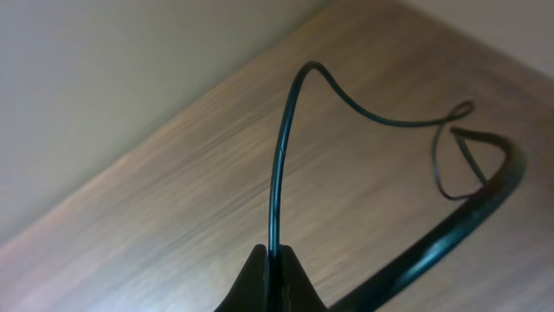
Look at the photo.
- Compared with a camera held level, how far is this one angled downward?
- 59°
